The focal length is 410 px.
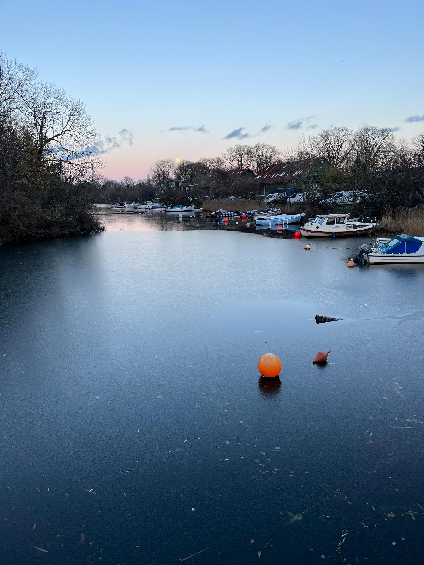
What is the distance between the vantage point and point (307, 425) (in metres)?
5.26

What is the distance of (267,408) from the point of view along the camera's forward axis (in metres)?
5.71

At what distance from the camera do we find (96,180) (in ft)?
120

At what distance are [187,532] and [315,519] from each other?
117cm

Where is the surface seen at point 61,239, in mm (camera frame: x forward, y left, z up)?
(30844, 11267, 3247)

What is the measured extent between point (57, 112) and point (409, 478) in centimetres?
3570

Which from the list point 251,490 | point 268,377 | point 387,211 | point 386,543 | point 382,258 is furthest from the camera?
point 387,211

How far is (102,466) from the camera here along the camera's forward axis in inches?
179

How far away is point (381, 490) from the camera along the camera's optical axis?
4129 millimetres

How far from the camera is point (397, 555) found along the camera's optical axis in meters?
3.40

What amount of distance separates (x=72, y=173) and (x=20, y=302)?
2442cm

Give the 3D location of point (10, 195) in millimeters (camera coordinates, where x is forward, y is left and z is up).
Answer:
(24797, 12108, 5213)

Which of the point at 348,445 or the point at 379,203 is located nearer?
the point at 348,445

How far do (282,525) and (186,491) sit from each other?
3.27ft

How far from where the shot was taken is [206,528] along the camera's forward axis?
12.1 feet

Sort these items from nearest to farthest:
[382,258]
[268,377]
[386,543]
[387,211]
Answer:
[386,543] → [268,377] → [382,258] → [387,211]

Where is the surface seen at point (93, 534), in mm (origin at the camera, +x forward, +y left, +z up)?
(3670, 1049, -2238)

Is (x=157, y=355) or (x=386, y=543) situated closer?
(x=386, y=543)

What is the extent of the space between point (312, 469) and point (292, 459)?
26 cm

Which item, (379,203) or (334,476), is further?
(379,203)

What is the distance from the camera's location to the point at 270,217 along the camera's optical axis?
124 feet

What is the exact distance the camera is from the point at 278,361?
21.7 feet

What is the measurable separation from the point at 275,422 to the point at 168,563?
7.72ft
